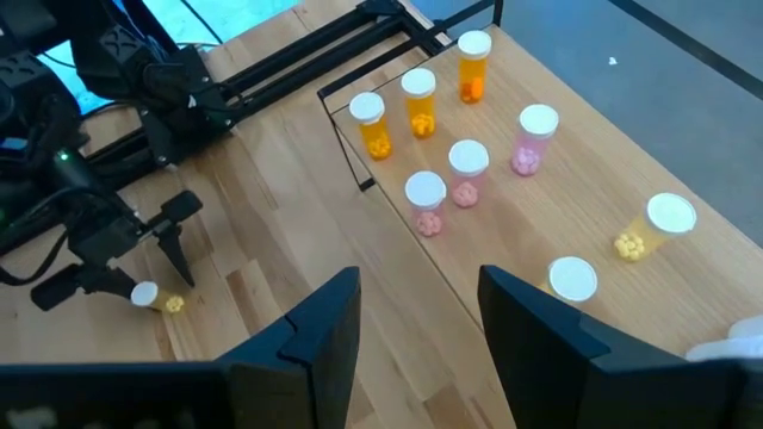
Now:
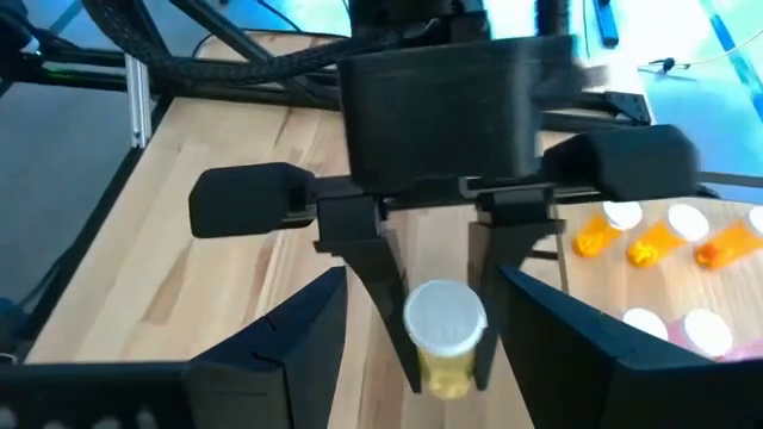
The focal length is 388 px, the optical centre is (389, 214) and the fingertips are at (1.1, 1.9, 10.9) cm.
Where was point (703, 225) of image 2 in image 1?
[432, 76]
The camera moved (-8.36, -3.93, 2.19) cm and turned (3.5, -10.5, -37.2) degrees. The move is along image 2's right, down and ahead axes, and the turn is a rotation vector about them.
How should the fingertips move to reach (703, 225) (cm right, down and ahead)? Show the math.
Match in image 1: (432, 76)
Lens distortion: small
Without the rotation = (432, 76) rotated by (-3.5, 10.5, 37.2) degrees = (572, 172)
Disparity in x = 572 - 703 = -131 px
Pixels from centre = 572 - 389 = 183 px
Depth = (focal length * move right - pixels from centre * move ahead) / disparity = (388 * (-8.36) - 183 * 2.19) / (-131) = (-3243.68 - 400.77) / (-131) = -3644.45 / (-131) = 27.8 cm
Right of the camera ≈ 22.9 cm
Down from the camera ≈ 0.8 cm
Offset = (right, down, depth) - fingertips = (22.9, 0.8, 27.8) - (1.1, 1.9, 10.9) = (21.8, -1.1, 16.9) cm
Is that point where the fingertips would close? no
